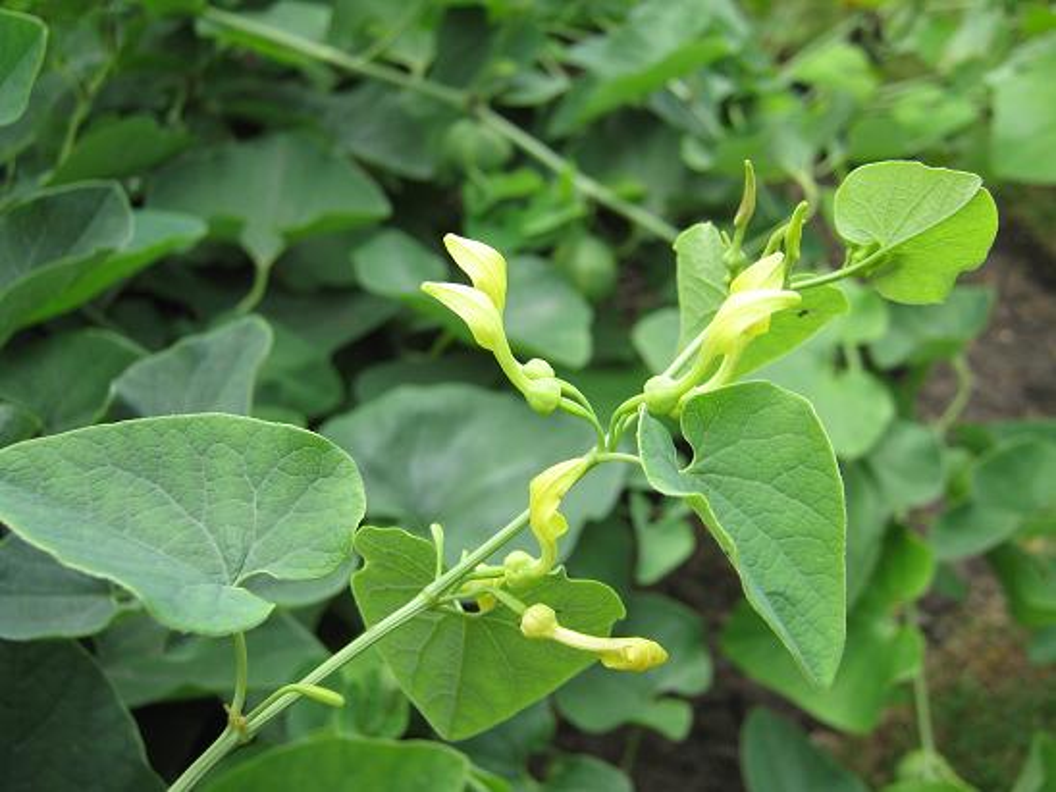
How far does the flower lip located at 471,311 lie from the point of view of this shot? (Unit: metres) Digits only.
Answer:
0.328
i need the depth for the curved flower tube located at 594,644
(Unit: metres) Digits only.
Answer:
0.326
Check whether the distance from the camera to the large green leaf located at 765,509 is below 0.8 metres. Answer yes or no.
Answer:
yes
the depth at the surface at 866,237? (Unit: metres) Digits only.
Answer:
0.357
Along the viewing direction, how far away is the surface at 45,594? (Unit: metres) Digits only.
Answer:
0.421
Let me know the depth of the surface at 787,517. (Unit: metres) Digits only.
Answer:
0.331
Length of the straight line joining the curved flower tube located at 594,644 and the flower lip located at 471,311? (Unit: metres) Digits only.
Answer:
0.058
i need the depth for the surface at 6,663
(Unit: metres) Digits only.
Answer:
0.415
